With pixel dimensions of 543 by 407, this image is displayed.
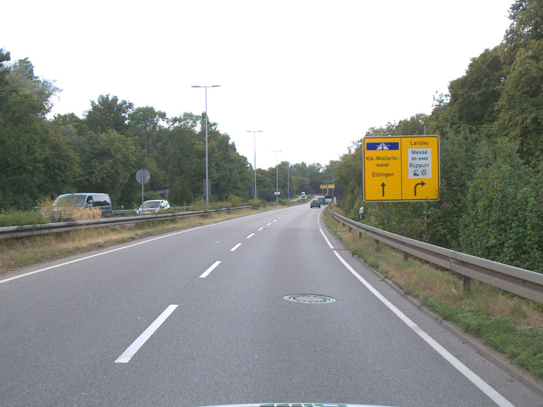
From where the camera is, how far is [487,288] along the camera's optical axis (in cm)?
829

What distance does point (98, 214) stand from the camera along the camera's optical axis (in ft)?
72.9

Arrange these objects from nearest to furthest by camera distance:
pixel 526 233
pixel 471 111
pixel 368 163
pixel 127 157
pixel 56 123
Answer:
pixel 526 233
pixel 368 163
pixel 471 111
pixel 127 157
pixel 56 123

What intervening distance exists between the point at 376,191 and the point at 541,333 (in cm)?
1412

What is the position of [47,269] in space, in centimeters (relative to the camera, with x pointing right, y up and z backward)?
(-485, -137, -1189)

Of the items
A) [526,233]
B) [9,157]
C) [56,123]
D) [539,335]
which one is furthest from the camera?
[56,123]

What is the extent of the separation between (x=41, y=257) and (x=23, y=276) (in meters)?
2.20

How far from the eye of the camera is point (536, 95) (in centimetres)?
2375

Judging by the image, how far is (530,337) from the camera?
571 cm

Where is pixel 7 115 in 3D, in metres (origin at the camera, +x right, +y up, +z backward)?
(-24.51, 7.77, -50.91)

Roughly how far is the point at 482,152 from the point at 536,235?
5934 millimetres

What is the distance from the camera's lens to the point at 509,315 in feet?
21.9

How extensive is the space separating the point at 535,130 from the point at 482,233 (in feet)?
28.6

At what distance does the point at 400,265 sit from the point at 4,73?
137ft

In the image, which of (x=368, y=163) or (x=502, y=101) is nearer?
(x=368, y=163)

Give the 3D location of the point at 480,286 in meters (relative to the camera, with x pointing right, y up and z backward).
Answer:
(3.20, -1.21, -8.38)

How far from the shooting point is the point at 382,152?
65.0 feet

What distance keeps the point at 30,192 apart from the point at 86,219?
35.7 meters

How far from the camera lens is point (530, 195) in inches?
540

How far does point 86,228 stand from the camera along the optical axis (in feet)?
65.2

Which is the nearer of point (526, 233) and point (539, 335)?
point (539, 335)

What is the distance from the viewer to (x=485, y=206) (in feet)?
52.0

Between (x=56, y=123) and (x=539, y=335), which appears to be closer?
(x=539, y=335)
